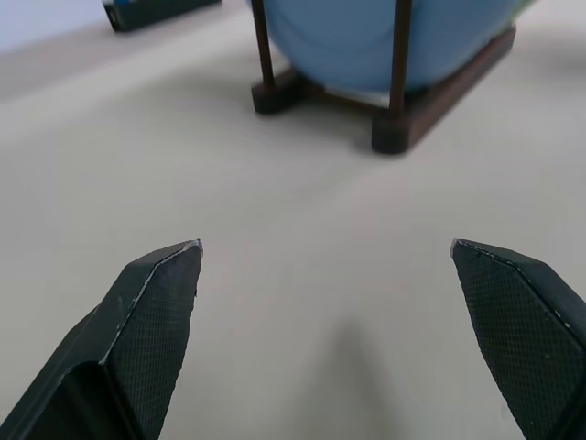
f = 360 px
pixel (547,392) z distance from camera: 6 centimetres
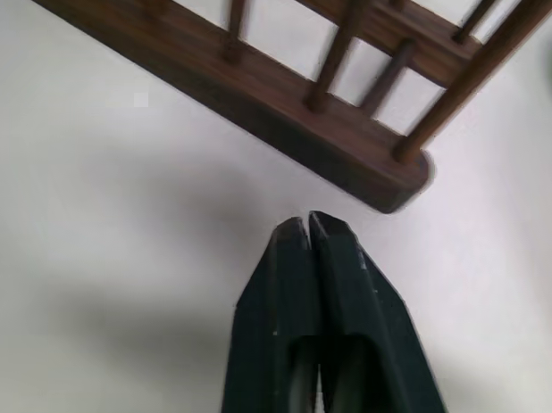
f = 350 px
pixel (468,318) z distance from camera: 13 centimetres
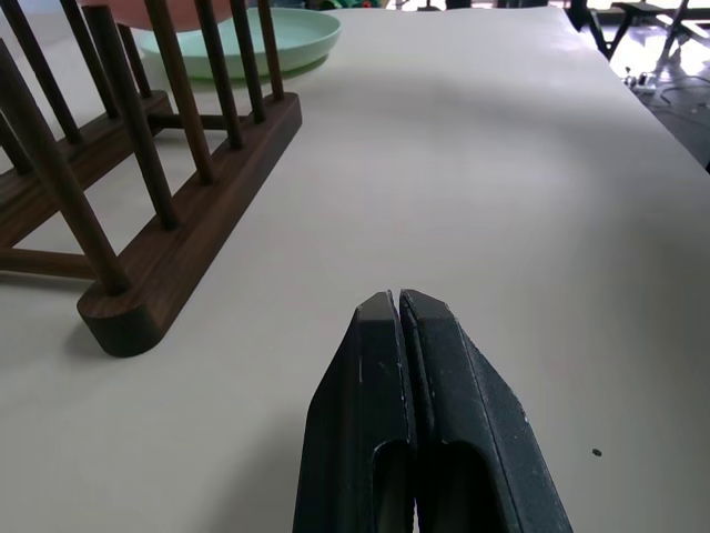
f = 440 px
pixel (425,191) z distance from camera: 23 centimetres
